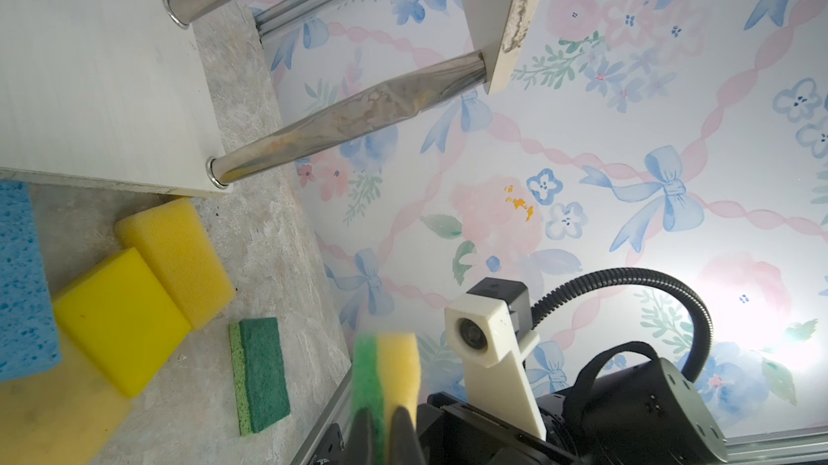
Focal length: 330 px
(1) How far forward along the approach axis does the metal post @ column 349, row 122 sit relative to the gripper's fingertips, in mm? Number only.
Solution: 249
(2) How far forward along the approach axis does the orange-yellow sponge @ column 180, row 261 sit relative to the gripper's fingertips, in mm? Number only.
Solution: 210
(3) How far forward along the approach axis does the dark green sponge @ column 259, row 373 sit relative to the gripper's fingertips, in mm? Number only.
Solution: 219
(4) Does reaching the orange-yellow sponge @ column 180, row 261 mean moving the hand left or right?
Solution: left
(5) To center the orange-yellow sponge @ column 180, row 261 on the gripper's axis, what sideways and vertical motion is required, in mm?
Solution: 183 left / 71 down
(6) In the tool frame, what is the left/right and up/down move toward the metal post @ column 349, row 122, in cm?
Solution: 2.3 left / 4.1 up
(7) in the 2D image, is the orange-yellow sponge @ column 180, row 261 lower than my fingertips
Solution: no
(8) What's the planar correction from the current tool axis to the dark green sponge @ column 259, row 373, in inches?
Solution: 5.3 left / 8.6 down
